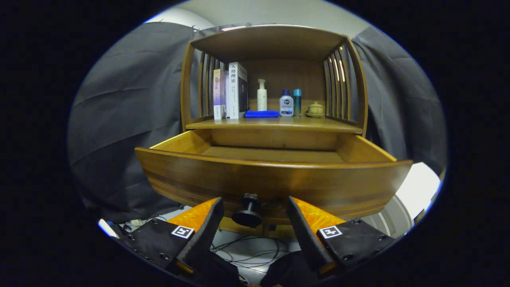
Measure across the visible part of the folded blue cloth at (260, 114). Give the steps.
True span ≈ 13.2 cm
Edge pixels: (245, 114), (279, 114)
Apparent span = 279 - 245 = 34 px
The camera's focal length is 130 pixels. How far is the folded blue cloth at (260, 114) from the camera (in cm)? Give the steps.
Depth = focal length · true span / apparent span = 130 · 13.2 / 34 = 50.5 cm
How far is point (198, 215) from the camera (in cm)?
9.3
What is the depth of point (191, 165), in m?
0.156
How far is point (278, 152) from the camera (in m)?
0.421
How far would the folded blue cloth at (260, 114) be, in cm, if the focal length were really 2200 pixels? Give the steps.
Depth = focal length · true span / apparent span = 2200 · 13.2 / 34 = 854.1 cm
